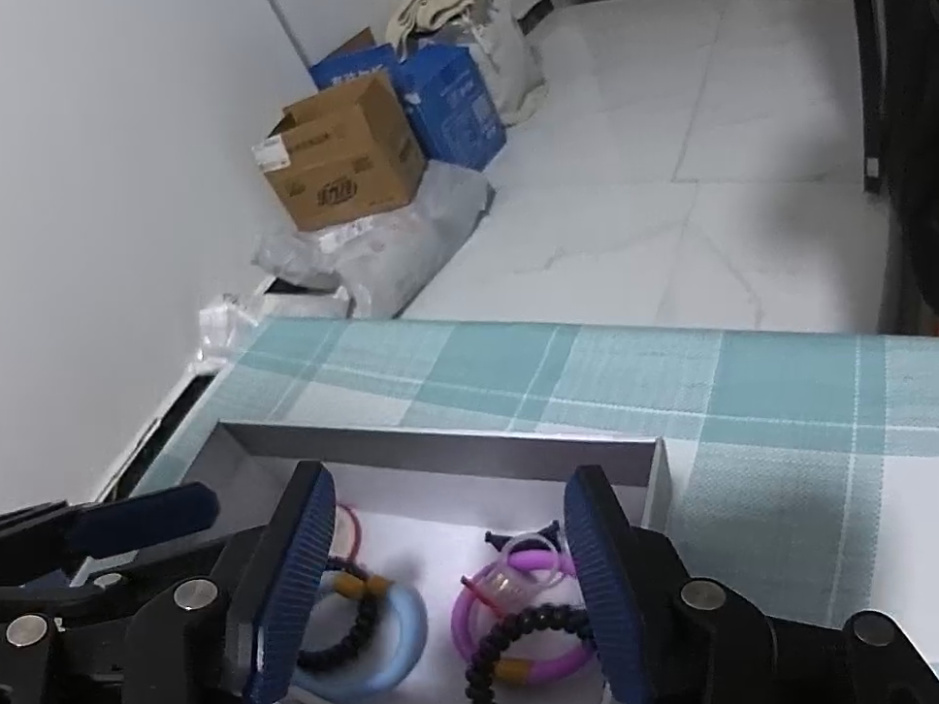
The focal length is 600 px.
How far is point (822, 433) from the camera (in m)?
0.187
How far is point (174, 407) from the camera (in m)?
1.042
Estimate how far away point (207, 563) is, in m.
0.128
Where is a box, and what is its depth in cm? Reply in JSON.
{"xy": [341, 154], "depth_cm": 105.1}
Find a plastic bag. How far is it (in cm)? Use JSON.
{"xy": [390, 255], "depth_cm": 104.8}
